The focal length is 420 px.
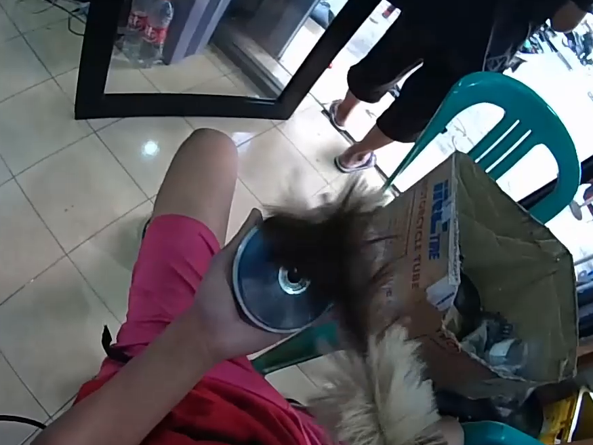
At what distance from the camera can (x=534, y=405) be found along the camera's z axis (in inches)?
52.15

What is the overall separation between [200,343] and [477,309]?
2.639 feet

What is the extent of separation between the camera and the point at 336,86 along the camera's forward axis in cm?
206.2

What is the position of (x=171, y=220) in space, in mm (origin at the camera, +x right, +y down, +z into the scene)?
(-177, -6, 574)

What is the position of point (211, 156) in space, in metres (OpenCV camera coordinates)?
(-0.135, -0.107, 0.654)

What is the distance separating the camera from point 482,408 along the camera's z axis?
1274mm

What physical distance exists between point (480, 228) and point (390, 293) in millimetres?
342

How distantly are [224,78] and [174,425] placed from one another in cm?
151.6

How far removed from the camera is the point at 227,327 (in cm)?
36.6

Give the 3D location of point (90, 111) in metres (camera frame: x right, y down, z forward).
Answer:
(-0.658, -0.370, 1.191)

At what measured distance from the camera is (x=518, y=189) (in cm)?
314.2

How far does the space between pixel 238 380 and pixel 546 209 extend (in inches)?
30.78

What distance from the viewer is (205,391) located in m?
0.414

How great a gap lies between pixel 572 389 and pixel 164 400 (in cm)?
165.1

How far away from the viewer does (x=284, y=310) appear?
415 millimetres

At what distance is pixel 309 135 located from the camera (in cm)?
173.9

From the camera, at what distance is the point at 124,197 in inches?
46.67
